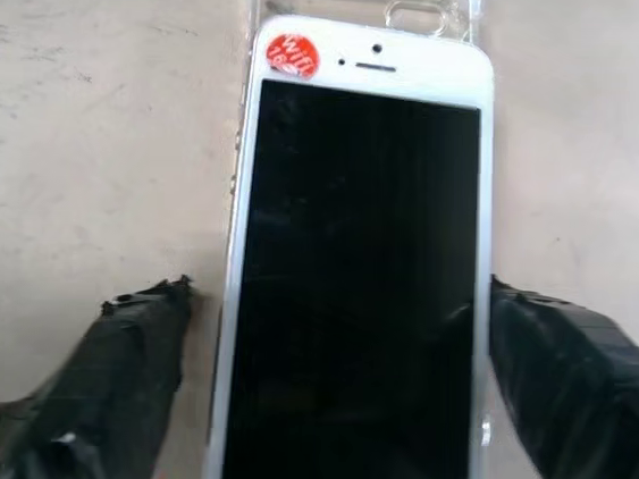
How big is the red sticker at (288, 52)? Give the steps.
Actual size ≈ 1.1 cm
Endpoints: (268, 48), (318, 60)
Size in pixels = sqrt((318 - 268)^2 + (60 - 48)^2) = 51 px
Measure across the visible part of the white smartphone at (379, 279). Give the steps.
Actual size ≈ 5.5 cm
Endpoints: (226, 275), (488, 283)
Size in pixels = sqrt((488 - 226)^2 + (283 - 275)^2) = 262 px
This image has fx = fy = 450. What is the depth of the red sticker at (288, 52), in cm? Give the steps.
Depth = focal length * actual size / size in pixels = 450 * 1.1 / 51 = 9.7 cm
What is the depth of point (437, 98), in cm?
10.3
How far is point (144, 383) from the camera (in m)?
0.07
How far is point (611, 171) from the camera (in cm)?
11.7
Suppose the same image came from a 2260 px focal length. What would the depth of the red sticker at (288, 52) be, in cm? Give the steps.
Depth = focal length * actual size / size in pixels = 2260 * 1.1 / 51 = 48.7 cm
